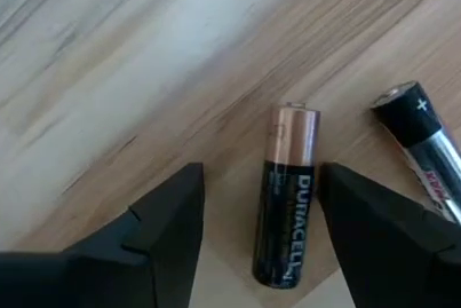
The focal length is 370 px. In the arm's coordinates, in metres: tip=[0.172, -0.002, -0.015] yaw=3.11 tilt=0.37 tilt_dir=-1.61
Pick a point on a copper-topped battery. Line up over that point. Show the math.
Copper-topped battery: at (288, 197)
Spot straight below the gripper: (261, 183)
Gap right in the image ≈ 0.006 m
Gap up in the image ≈ -0.001 m
Image right, in the arm's axes = (cos(yaw), sin(yaw)) = (cos(3.11), sin(3.11)) = (-1.000, 0.032)
Image up, in the arm's axes = (-sin(yaw), cos(yaw)) = (-0.032, -1.000)
Move = gap right × image right + gap up × image up = 0.006 × (-1.000, 0.032) + (-0.001) × (-0.032, -1.000) = (-0.006, 0.001) m
Goal = tip + move = (0.172, -0.002) + (-0.006, 0.001) = (0.166, -0.001) m
Length of the move = √((-0.006)² + 0.001²) = 0.006 m
Already lined up (within 0.02 m)? 0.006 < 0.02, so yes
